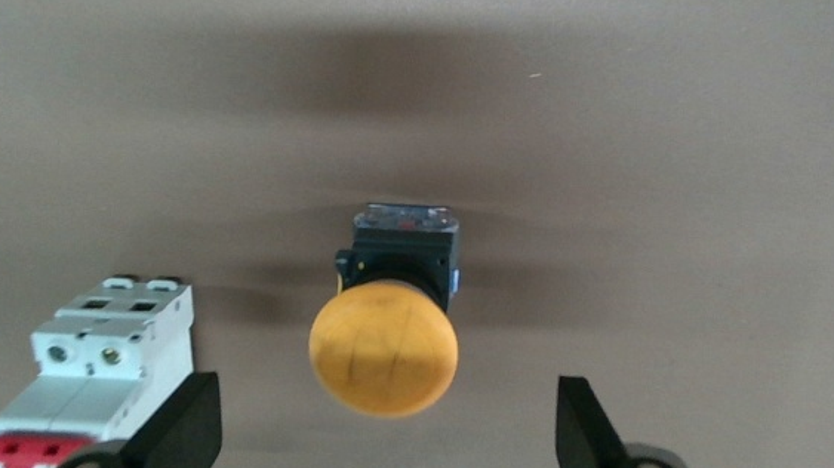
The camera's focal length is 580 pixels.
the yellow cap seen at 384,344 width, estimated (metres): 0.038
